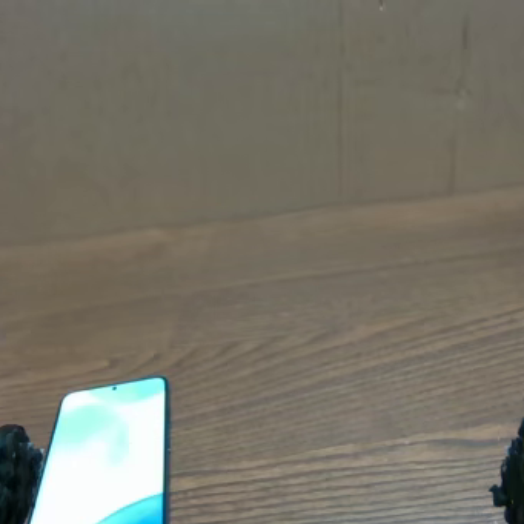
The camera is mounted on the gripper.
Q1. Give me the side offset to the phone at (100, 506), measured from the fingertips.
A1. 98 mm left.

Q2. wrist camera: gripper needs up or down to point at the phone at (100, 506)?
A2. In the picture, down.

